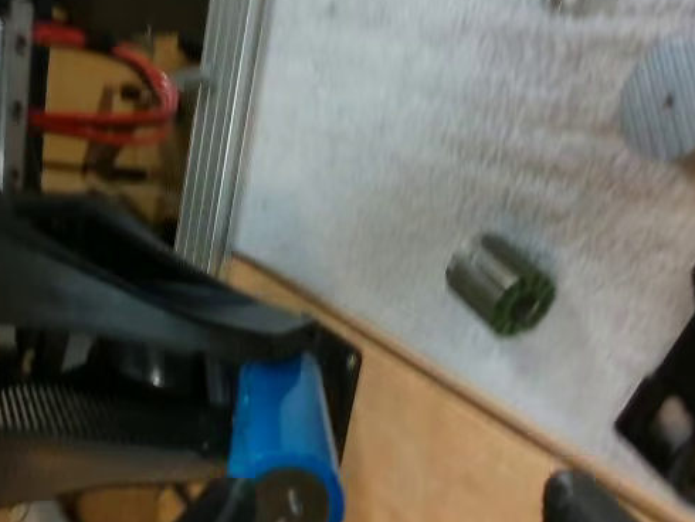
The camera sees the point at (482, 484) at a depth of 46.6 centimetres.
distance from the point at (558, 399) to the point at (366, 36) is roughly 28.0 centimetres
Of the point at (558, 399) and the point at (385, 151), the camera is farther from the point at (385, 151).
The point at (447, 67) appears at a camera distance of 50.5 centimetres.
